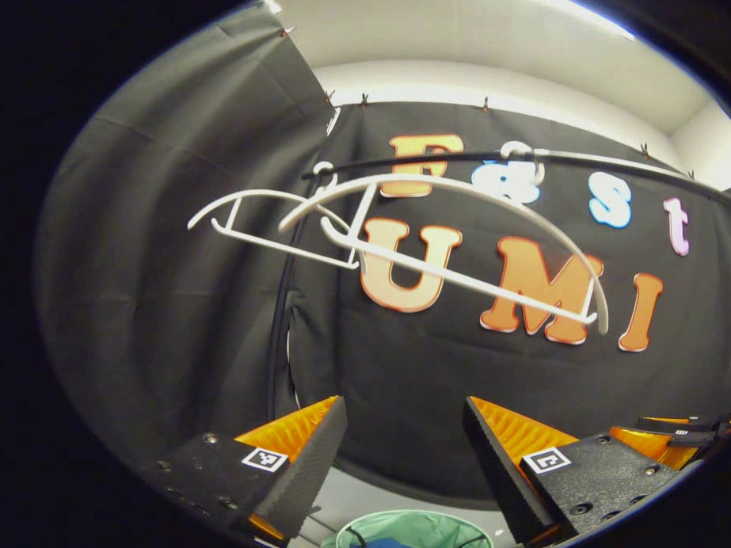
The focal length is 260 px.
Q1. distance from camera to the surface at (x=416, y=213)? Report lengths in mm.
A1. 768 mm

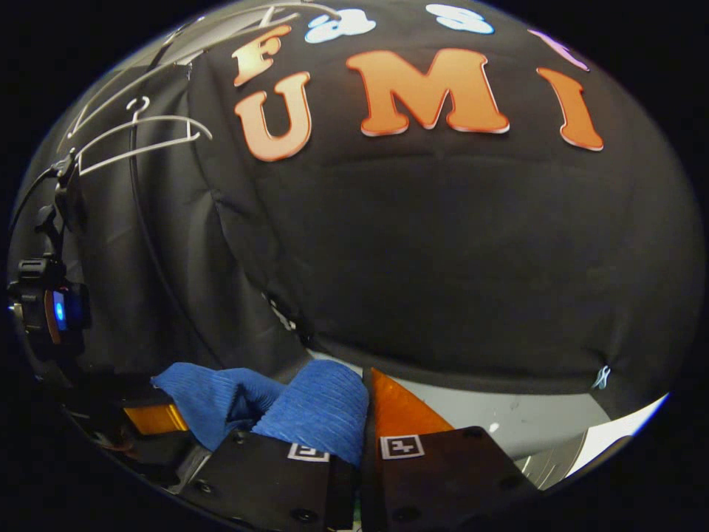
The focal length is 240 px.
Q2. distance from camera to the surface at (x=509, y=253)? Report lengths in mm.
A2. 526 mm

